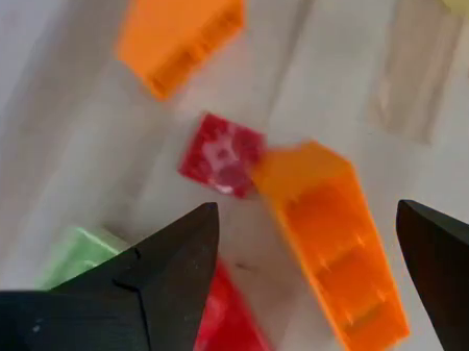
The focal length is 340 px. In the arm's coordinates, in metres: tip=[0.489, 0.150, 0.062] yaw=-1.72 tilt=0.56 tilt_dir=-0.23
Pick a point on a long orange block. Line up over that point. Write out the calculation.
Long orange block: pixel (331, 243)
Spot straight below the gripper: (309, 221)
Error right in the picture ≈ 0.008 m
Error up in the picture ≈ -0.008 m
Picture right, in the arm's axes = (cos(yaw), sin(yaw)) = (cos(-1.72), sin(-1.72)) = (-0.149, -0.989)
Picture up, in the arm's axes = (-sin(yaw), cos(yaw)) = (0.989, -0.149)
Move = error right × picture right + error up × picture up = 0.008 × (-0.149, -0.989) + (-0.008) × (0.989, -0.149) = (-0.009, -0.007) m
New position = tip + move = (0.489, 0.150) + (-0.009, -0.007) = (0.480, 0.143) m
Distance to move = √((-0.009)² + (-0.007)²) = 0.011 m
Lined up to begin with (within 0.02 m)? 0.011 < 0.02, so yes
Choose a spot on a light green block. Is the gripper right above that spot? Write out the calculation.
Light green block: pixel (82, 258)
Spot straight below the gripper: (309, 221)
Error right in the picture ≈ -0.091 m
Error up in the picture ≈ -0.015 m
Picture right, in the arm's axes = (cos(yaw), sin(yaw)) = (cos(-1.72), sin(-1.72)) = (-0.149, -0.989)
Picture up, in the arm's axes = (-sin(yaw), cos(yaw)) = (0.989, -0.149)
Move = error right × picture right + error up × picture up = -0.091 × (-0.149, -0.989) + (-0.015) × (0.989, -0.149) = (-0.001, 0.092) m
New position = tip + move = (0.489, 0.150) + (-0.001, 0.092) = (0.488, 0.242) m
Distance to move = √((-0.001)² + 0.092²) = 0.092 m
Lined up (within 0.02 m)? 0.092 ≥ 0.02, so no
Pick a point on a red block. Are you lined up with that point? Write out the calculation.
Red block: pixel (224, 153)
Spot straight below the gripper: (309, 221)
Error right in the picture ≈ -0.035 m
Error up in the picture ≈ 0.031 m
Picture right, in the arm's axes = (cos(yaw), sin(yaw)) = (cos(-1.72), sin(-1.72)) = (-0.149, -0.989)
Picture up, in the arm's axes = (-sin(yaw), cos(yaw)) = (0.989, -0.149)
Move = error right × picture right + error up × picture up = -0.035 × (-0.149, -0.989) + 0.031 × (0.989, -0.149) = (0.036, 0.030) m
New position = tip + move = (0.489, 0.150) + (0.036, 0.030) = (0.525, 0.180) m
Distance to move = √(0.036² + 0.030²) = 0.047 m
Lined up (within 0.02 m)? 0.047 ≥ 0.02, so no
